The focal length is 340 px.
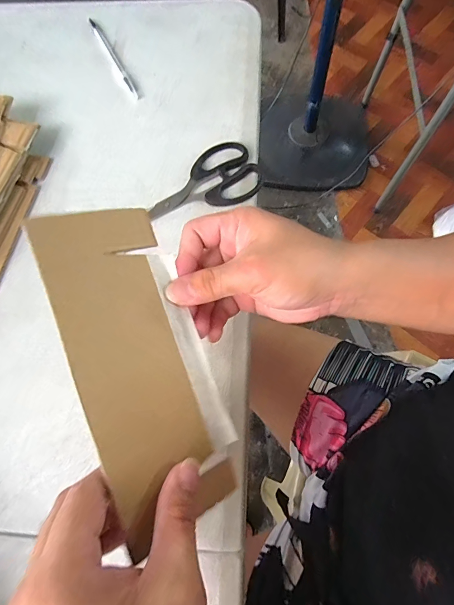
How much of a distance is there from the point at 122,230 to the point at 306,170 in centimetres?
123.2

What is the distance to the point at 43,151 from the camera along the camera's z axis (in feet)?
1.240

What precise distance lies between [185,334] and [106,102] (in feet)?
1.068

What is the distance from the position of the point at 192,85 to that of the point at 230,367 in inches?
13.11

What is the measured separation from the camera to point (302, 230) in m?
0.225

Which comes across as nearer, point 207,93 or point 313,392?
point 207,93

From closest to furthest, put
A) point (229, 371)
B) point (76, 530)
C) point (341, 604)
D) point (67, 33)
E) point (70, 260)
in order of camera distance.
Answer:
point (76, 530) → point (70, 260) → point (229, 371) → point (341, 604) → point (67, 33)

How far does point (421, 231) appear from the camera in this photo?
119.3 centimetres

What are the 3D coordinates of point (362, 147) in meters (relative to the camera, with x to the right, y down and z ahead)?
(0.531, -0.607, 1.343)

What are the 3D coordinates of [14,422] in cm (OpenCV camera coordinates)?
(-18.1, 10.3, 29.1)

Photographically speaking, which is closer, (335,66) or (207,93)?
(207,93)

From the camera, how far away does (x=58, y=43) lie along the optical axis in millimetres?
433

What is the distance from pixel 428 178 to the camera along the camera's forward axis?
1.187 metres

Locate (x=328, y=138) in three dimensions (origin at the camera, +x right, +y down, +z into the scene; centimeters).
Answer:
(39.1, -63.2, 131.6)

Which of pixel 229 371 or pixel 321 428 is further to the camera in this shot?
pixel 321 428

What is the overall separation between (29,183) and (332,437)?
18.36 inches

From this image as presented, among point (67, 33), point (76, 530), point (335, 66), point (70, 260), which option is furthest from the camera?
point (335, 66)

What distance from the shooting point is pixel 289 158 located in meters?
1.295

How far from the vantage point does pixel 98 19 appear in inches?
17.26

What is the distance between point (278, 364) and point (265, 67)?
1.495 meters

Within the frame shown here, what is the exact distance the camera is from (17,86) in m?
0.415

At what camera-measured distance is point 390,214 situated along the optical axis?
1.185 metres

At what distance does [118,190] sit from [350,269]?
248 millimetres
